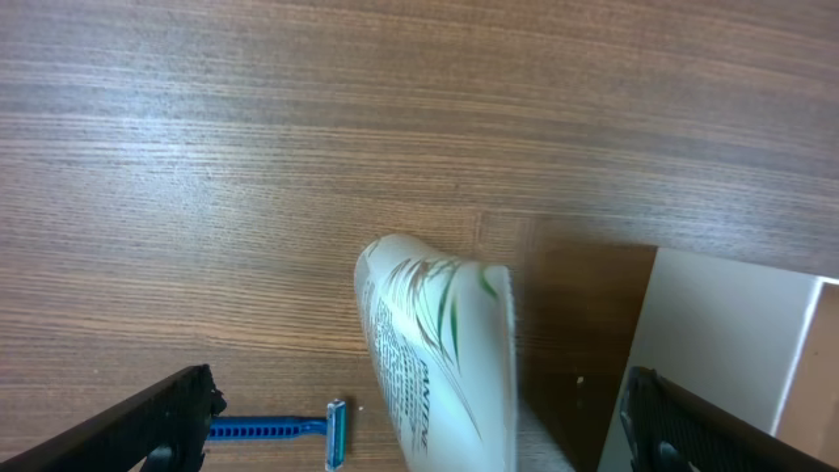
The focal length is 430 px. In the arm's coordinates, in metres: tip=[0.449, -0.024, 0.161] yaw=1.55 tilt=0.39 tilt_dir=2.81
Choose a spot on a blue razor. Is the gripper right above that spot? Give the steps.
Blue razor: at (231, 428)
Going straight down, the gripper lands at: (383, 266)
Offset right in the picture ≈ -0.092 m
Offset up in the picture ≈ -0.098 m
Picture right, in the arm's axes = (cos(yaw), sin(yaw)) = (cos(1.55), sin(1.55)) = (0.021, 1.000)
Picture up, in the arm's axes = (-sin(yaw), cos(yaw)) = (-1.000, 0.021)
Move = offset right × picture right + offset up × picture up = -0.092 × (0.021, 1.000) + (-0.098) × (-1.000, 0.021) = (0.096, -0.094) m
New position = tip + move = (0.449, -0.024) + (0.096, -0.094) = (0.545, -0.118) m
Distance to move = √(0.096² + (-0.094)²) = 0.134 m
Lined up (within 0.02 m)? 0.134 ≥ 0.02, so no
